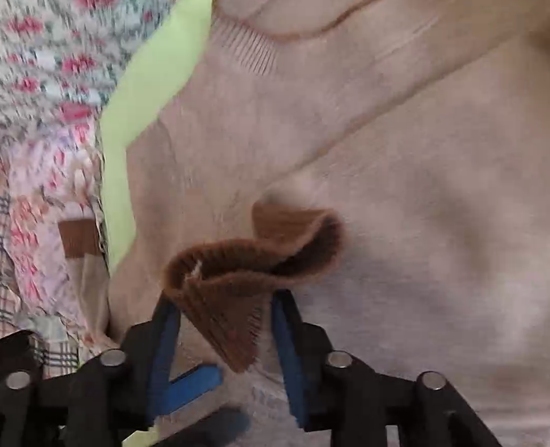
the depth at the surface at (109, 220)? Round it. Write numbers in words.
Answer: Seventeen inches.
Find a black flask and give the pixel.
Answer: Not in view.
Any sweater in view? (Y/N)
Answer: Y.
